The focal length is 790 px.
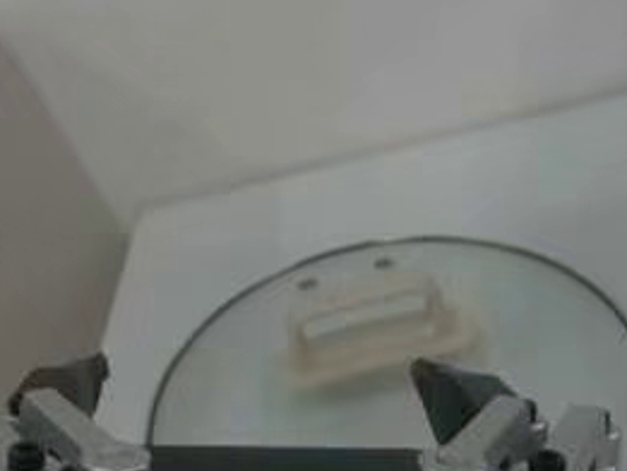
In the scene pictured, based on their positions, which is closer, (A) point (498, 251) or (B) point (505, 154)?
(A) point (498, 251)

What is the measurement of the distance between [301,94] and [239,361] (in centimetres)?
27.1

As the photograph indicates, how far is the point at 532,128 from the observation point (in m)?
0.682

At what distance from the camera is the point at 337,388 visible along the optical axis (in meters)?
0.475

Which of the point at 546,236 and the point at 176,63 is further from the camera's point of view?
the point at 176,63

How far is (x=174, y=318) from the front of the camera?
0.577 meters

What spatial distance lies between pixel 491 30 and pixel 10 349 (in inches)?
22.65

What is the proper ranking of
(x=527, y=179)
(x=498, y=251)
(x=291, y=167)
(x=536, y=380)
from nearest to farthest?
1. (x=536, y=380)
2. (x=498, y=251)
3. (x=527, y=179)
4. (x=291, y=167)

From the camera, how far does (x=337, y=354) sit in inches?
17.61

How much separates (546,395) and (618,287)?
9.9 centimetres

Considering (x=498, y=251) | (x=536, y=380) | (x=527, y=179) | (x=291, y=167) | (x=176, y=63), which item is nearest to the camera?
(x=536, y=380)

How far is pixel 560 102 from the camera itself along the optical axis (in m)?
0.700

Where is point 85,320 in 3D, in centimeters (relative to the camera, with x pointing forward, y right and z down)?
(80.4, -23.7, 8.8)

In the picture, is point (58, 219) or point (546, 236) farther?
point (58, 219)

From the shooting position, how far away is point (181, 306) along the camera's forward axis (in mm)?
587

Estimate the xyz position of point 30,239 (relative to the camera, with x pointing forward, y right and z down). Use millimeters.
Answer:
(756, -280, 4)

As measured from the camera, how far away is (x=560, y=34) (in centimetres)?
67.3

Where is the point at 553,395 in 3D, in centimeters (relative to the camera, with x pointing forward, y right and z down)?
(43.8, 12.5, 8.3)

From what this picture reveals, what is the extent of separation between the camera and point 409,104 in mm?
698

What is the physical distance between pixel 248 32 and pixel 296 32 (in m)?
0.041

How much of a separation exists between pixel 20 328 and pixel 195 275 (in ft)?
0.965

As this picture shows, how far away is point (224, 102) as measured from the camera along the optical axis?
2.269 ft

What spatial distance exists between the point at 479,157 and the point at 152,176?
293 millimetres
